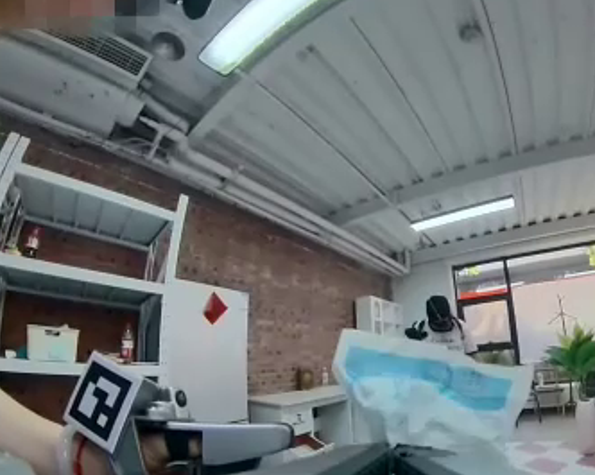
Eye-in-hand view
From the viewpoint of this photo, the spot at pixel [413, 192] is 289 cm away.
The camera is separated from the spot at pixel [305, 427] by 194 cm.
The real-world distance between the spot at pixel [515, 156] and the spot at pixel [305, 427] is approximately 324 cm.
